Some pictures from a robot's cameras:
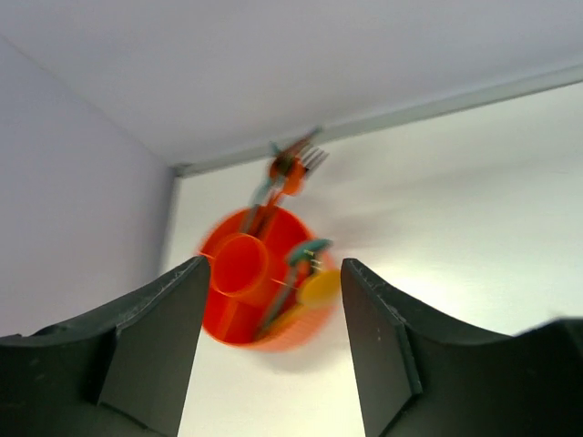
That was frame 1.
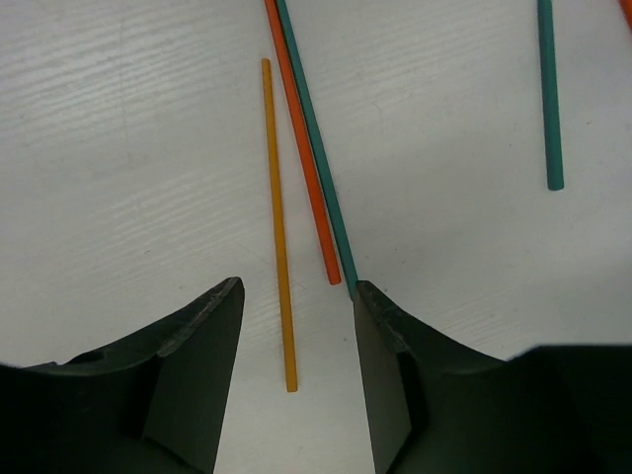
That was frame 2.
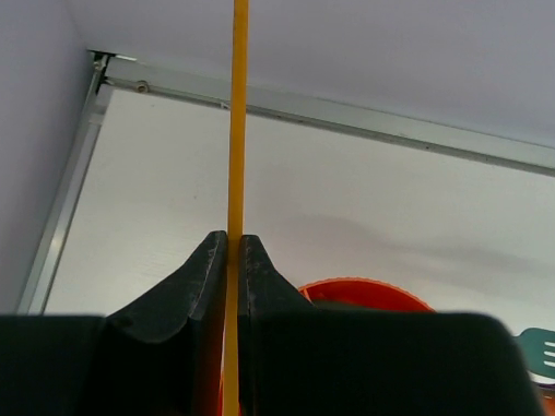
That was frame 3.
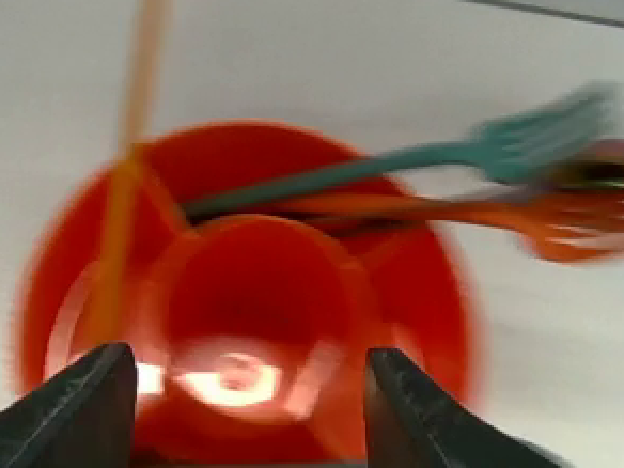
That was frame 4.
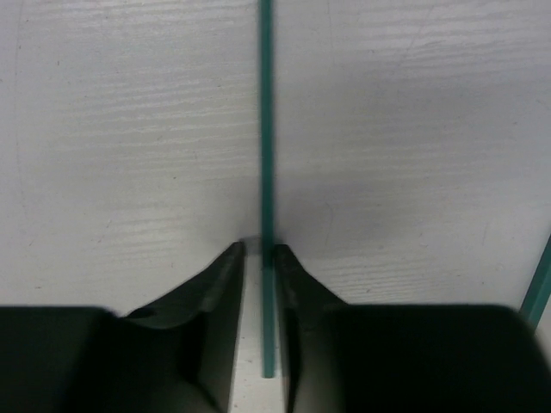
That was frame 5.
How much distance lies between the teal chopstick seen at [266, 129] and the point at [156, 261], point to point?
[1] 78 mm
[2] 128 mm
1
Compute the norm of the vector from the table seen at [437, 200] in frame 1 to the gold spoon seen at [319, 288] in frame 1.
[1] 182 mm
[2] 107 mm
1
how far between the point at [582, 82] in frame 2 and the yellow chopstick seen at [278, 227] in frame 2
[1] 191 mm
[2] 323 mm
1
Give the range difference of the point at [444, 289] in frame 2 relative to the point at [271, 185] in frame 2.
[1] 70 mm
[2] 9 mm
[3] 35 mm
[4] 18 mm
3
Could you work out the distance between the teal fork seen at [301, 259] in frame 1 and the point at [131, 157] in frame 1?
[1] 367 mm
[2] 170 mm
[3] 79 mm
1
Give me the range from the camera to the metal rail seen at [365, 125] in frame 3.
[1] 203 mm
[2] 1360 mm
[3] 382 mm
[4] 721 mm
3
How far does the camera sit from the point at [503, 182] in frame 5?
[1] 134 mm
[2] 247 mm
1
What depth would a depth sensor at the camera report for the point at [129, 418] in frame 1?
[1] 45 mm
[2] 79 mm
2
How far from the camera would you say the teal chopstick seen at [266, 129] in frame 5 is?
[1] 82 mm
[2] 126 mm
2
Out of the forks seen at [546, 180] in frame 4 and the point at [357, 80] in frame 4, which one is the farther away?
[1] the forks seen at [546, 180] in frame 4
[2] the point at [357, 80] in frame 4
2
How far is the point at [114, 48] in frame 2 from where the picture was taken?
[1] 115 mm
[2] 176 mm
2
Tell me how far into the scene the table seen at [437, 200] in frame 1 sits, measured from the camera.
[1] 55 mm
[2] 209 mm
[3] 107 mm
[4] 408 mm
4
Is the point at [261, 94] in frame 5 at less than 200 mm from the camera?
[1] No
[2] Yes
2
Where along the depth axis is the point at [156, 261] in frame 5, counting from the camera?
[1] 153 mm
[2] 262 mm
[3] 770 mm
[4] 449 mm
1
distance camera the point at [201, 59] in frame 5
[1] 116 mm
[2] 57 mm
1
